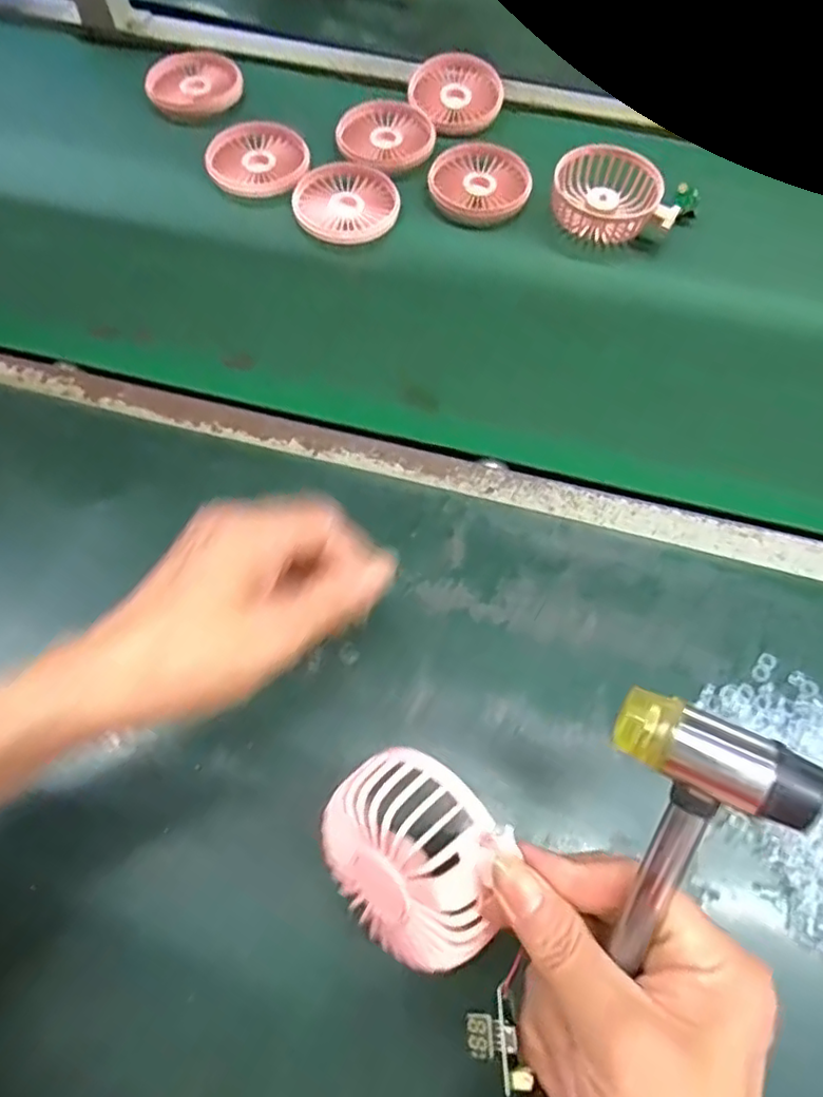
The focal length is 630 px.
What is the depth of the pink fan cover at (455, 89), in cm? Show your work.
Opposite edges: (406, 94), (503, 94)
True size ≈ 8.9 cm
Apparent size = 503 − 406 = 97 px
Depth = focal length × true size / apparent size = 630 × 8.9 / 97 = 57.8 cm
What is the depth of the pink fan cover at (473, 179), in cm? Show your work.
Opposite edges: (427, 184), (532, 184)
True size ≈ 9.2 cm
Apparent size = 532 − 427 = 105 px
Depth = focal length × true size / apparent size = 630 × 9.2 / 105 = 55.2 cm
